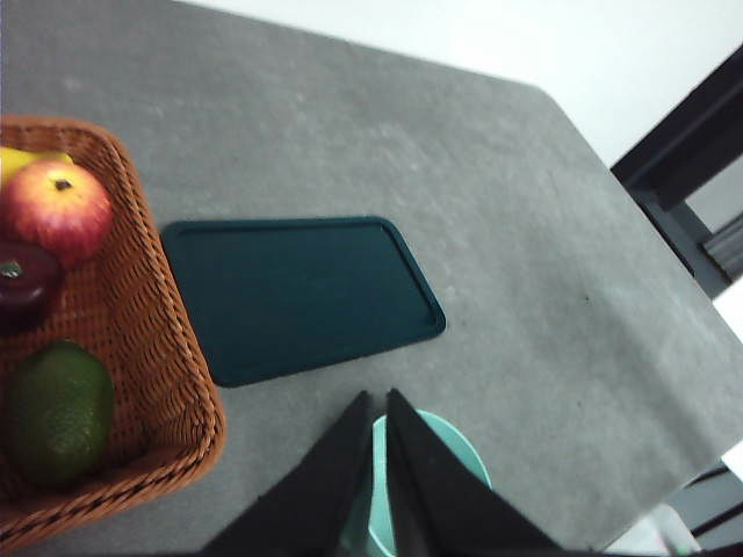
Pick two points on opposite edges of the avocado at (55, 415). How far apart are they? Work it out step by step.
Physical size ≈ 8.4 cm
Edge pixels: (47, 487), (65, 340)
Size in the image = √((65 - 47)² + (487 - 340)²) = 148 px
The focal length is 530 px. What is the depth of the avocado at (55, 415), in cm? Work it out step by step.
Distance from the camera = focal length · physical size / size in the image = 530 · 8.4 / 148 = 30.1 cm
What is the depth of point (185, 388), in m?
0.340
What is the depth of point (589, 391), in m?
0.624
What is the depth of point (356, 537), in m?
0.095
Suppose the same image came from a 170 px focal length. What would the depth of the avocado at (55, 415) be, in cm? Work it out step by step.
Distance from the camera = focal length · physical size / size in the image = 170 · 8.4 / 148 = 9.6 cm
